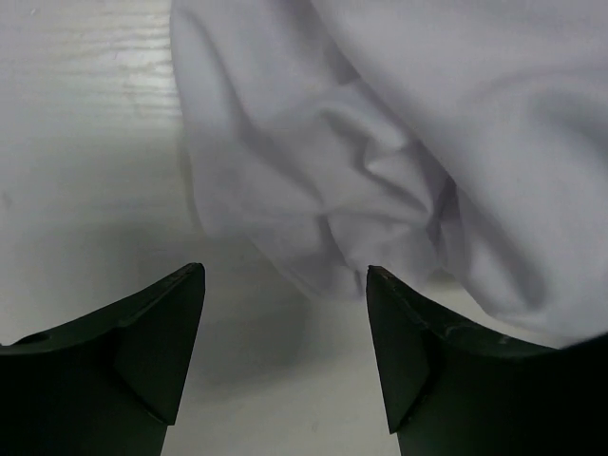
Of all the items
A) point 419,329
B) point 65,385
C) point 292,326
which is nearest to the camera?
point 65,385

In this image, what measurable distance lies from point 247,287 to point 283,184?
2.19 inches

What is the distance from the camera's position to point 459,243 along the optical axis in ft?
0.519

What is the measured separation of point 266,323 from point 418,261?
83mm

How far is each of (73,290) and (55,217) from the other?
3.4 centimetres

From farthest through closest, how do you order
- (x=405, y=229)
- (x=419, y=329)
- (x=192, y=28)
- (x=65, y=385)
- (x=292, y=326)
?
(x=292, y=326), (x=405, y=229), (x=192, y=28), (x=419, y=329), (x=65, y=385)

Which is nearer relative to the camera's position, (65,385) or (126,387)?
(65,385)

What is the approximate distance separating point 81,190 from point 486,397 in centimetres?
16.2

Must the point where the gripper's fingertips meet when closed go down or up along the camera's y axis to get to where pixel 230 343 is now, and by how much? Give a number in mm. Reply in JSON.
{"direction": "down", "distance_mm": 40}

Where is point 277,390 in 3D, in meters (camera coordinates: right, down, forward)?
(-0.010, 0.088, 0.205)

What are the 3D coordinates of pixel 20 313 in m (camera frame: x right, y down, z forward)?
(-0.122, 0.036, 0.163)

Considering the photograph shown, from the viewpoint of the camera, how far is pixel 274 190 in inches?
6.45

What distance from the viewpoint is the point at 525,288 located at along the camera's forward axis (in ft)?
0.456

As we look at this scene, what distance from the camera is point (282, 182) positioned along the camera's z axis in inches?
6.40

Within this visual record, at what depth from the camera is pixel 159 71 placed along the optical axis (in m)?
0.151

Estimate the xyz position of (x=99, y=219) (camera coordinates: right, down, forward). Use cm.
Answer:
(-8.5, -0.5, 16.0)

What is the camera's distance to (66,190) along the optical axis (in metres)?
0.154

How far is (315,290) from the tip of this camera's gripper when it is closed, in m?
0.048

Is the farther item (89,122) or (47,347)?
(89,122)

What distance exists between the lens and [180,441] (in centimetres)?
19.8

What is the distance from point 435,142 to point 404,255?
0.216 feet

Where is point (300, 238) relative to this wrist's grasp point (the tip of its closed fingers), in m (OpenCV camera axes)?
(0.007, -0.013, 0.027)

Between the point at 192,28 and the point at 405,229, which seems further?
the point at 405,229

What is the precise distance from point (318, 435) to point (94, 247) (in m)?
0.163

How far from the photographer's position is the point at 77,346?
0.224ft

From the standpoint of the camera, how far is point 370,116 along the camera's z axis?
0.476 feet

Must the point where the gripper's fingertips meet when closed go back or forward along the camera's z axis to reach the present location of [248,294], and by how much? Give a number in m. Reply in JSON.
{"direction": "forward", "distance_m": 0.036}
